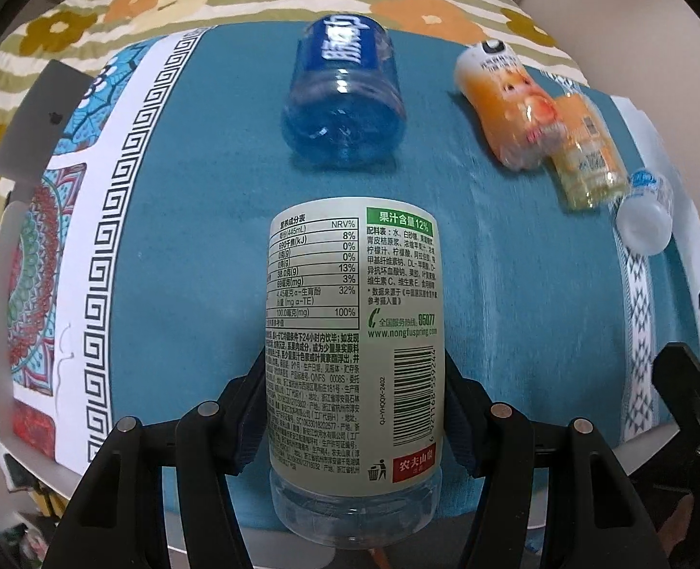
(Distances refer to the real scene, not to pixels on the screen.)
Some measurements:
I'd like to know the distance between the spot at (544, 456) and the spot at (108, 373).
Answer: A string stretched from the spot at (544, 456) to the spot at (108, 373) would measure 8.5 inches.
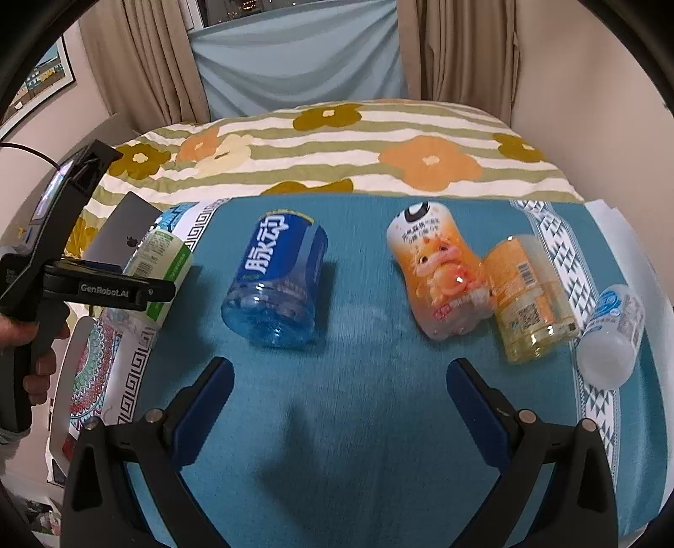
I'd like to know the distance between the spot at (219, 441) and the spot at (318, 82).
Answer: A string stretched from the spot at (219, 441) to the spot at (318, 82) would measure 59.1 inches.
